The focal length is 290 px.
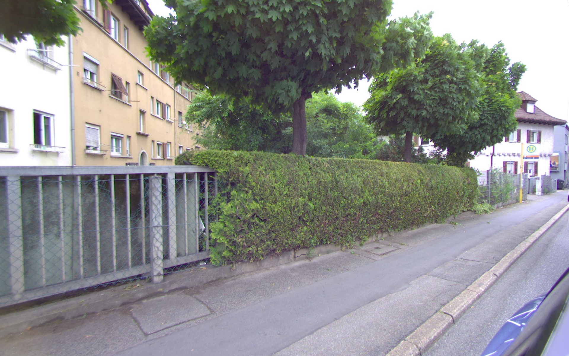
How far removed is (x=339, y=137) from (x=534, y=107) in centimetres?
2657

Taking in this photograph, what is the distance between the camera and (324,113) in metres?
11.2

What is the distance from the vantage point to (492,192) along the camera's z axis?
42.2 feet

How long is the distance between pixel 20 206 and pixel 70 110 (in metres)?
11.6

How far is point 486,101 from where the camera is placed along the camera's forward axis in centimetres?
936

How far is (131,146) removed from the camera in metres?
17.3

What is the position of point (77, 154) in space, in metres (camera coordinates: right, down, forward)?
(-8.48, -0.80, 12.29)

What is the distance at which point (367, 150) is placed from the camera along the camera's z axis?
14255 millimetres

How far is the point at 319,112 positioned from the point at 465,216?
7.28 meters

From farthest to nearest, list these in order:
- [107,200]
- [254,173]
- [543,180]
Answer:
[543,180] → [254,173] → [107,200]

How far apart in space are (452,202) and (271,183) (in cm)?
718

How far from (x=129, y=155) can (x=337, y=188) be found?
609 inches

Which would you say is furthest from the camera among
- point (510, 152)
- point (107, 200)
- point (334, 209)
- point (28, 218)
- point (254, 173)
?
point (510, 152)

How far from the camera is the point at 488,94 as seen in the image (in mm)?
9415

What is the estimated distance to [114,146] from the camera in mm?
13766

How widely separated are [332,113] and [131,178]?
10.8 m

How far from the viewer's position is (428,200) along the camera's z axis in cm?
746

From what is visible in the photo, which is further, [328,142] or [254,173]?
[328,142]

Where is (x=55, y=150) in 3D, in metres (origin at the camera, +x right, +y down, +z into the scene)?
(-8.14, -0.84, 10.65)

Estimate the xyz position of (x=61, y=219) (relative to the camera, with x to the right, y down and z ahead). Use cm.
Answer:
(-199, 39, 266)

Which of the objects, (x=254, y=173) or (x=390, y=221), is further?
(x=390, y=221)

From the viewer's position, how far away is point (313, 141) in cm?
1253

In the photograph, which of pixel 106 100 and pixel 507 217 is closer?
pixel 507 217
